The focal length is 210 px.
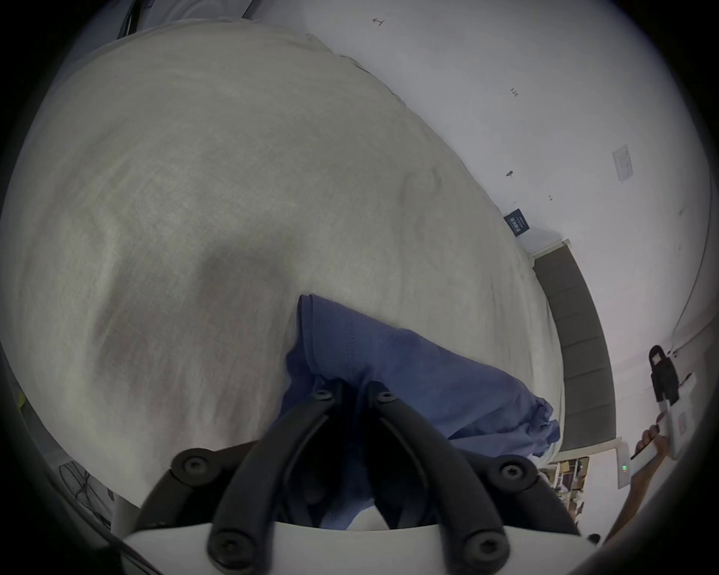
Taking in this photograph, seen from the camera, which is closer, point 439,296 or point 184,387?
point 184,387

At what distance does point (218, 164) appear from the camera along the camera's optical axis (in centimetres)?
11.7

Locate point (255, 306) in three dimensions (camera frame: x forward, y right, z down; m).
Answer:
(0.110, -0.059, 0.010)

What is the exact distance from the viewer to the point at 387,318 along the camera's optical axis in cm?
16.7

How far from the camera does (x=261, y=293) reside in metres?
0.12

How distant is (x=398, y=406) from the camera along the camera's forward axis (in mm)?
79

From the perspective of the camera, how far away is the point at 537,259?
3.394 ft

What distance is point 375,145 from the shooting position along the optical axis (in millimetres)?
262

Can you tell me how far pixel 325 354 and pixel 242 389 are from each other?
50 millimetres

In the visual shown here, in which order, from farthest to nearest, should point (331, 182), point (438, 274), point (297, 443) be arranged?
point (438, 274) > point (331, 182) > point (297, 443)

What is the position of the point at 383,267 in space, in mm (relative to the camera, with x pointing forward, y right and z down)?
(184, 21, -18)

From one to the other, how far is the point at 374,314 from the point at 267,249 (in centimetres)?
8.9

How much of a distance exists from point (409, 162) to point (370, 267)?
0.826 ft

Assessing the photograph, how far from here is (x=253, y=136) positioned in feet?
0.47

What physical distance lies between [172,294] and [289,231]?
3.36 inches

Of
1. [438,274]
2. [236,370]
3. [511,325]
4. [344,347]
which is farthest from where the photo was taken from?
[511,325]

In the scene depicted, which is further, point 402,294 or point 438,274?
point 438,274

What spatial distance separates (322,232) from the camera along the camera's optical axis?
0.510 ft

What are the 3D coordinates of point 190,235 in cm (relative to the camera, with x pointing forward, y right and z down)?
(9.6, -9.9, -3.1)

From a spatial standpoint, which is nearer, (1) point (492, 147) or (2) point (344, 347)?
(2) point (344, 347)

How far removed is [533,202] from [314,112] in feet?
4.18

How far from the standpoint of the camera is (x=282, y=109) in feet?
0.58

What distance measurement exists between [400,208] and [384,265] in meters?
0.09
